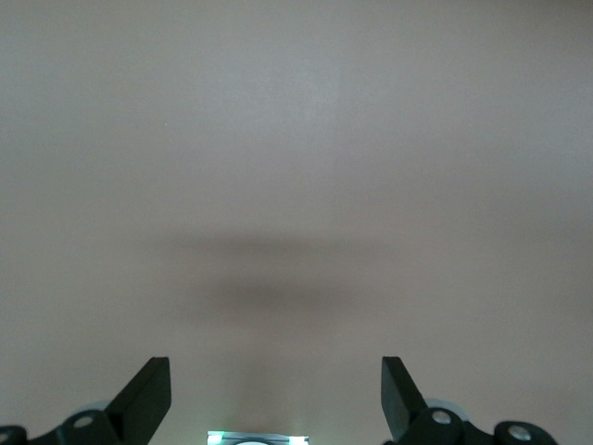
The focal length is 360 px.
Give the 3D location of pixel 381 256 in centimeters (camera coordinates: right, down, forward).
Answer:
(13.9, 5.1, 61.1)

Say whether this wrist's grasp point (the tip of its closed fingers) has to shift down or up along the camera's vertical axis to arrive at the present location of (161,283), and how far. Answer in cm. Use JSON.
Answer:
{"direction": "down", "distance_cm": 3.4}

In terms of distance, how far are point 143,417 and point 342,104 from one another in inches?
20.34

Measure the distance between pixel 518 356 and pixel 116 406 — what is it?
0.74 m

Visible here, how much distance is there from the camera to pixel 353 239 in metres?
0.60

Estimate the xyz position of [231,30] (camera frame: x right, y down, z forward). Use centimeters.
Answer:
(-10.1, -29.0, 52.7)

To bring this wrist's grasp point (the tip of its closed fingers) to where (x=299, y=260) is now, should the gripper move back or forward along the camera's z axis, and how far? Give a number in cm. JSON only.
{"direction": "forward", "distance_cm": 44.3}

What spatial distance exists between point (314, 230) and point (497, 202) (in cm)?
31.0

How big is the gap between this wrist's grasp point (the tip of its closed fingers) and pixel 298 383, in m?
0.54

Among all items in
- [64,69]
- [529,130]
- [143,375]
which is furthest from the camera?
[529,130]

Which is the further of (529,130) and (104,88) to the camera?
(529,130)

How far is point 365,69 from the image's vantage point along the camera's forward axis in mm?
547

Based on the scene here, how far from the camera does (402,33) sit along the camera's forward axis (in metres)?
0.54

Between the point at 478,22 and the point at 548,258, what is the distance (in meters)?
0.41

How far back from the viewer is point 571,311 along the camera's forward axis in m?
0.65

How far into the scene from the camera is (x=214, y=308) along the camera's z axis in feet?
2.03

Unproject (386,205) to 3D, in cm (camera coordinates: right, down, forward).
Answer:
(14.4, -3.5, 59.3)

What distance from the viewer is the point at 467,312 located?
2.096 feet

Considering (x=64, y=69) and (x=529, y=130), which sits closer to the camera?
(x=64, y=69)

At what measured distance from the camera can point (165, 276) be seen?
0.60m

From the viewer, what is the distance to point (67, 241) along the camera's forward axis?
0.58 m

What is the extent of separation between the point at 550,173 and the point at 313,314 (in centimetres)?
46.3

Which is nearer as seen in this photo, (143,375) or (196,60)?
(143,375)

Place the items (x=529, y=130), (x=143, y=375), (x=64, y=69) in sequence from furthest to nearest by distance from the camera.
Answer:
(x=529, y=130), (x=64, y=69), (x=143, y=375)

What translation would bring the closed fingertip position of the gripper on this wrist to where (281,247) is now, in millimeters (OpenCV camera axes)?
(-20, -26, 437)

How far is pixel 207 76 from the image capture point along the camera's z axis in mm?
540

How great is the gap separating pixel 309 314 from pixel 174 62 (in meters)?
0.46
